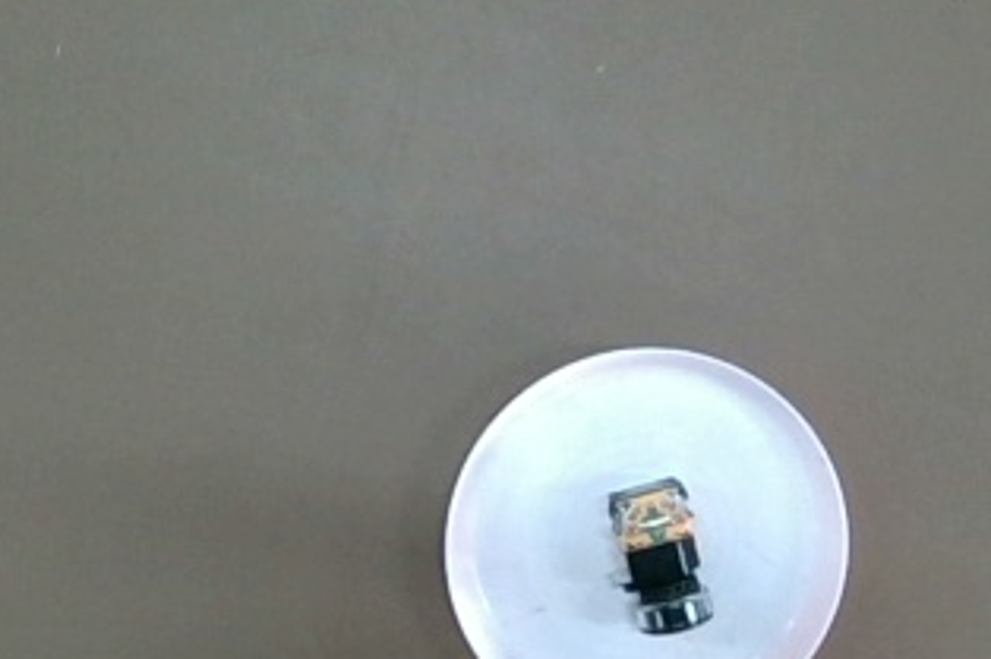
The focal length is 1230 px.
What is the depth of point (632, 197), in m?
0.555
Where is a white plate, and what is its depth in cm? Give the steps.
Position in the image: (623, 417)
Endpoints: (446, 547), (847, 547)
Size in the image = 847 - 446 = 401 px
True size ≈ 18.3 cm
Depth = focal length × true size / size in the image = 1230 × 18.3 / 401 = 56.1 cm
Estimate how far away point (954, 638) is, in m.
0.588
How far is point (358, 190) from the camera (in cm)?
55.1
